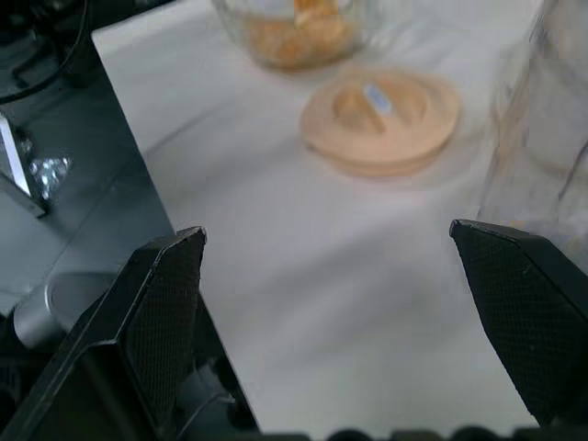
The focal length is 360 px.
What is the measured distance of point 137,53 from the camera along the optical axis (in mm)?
480

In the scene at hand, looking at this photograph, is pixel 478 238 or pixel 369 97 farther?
pixel 369 97

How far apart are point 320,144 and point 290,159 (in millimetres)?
28

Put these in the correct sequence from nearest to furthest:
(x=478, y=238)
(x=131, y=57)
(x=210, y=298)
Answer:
1. (x=478, y=238)
2. (x=210, y=298)
3. (x=131, y=57)

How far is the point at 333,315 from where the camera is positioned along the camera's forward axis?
22.7 cm

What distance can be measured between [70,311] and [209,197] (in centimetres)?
19.4

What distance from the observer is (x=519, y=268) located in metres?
0.073

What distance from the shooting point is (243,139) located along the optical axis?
0.341 meters

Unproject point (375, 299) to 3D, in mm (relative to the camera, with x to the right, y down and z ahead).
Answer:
(54, 50, 229)

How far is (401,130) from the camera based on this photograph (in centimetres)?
29.7

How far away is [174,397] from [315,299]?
0.168m

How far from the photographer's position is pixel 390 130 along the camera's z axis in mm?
297

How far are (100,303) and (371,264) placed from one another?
20.4 cm

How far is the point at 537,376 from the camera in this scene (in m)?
0.068

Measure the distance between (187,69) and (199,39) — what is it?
0.218 feet

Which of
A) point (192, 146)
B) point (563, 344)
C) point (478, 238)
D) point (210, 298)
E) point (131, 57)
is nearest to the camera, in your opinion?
point (563, 344)

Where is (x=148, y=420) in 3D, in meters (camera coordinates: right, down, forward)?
(-0.025, 0.035, 0.064)

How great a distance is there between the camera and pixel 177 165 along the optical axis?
0.334m

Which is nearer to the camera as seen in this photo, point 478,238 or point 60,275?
point 478,238

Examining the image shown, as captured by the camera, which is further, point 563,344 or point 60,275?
point 60,275

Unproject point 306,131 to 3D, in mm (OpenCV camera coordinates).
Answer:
(15, -77, 318)

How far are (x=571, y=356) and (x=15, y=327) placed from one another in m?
0.458

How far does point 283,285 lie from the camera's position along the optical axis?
0.245 meters
